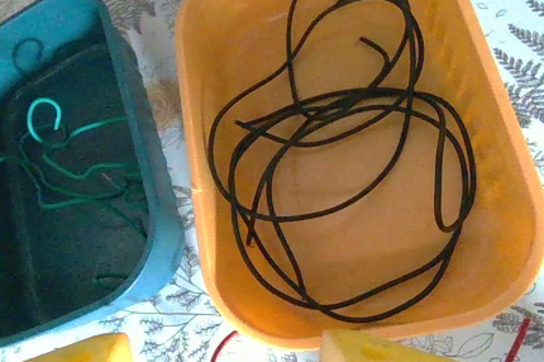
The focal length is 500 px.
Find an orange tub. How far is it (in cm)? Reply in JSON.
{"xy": [197, 156], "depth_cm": 28.4}
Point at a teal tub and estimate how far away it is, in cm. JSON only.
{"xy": [156, 232], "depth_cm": 27.7}
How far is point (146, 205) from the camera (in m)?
0.361
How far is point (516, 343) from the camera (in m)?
0.253
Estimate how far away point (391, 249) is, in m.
0.286
